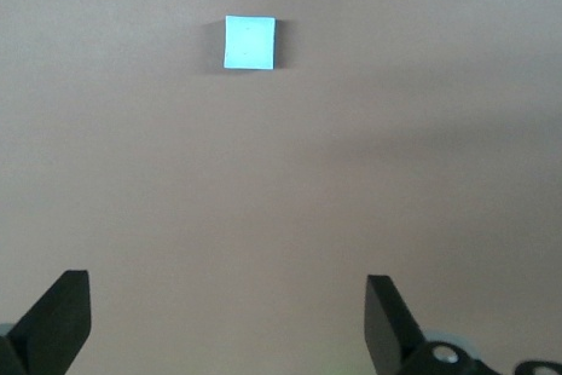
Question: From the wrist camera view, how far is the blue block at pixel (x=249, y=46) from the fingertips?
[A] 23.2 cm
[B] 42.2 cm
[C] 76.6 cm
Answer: [B] 42.2 cm

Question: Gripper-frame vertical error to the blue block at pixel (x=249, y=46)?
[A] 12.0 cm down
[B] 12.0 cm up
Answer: [B] 12.0 cm up

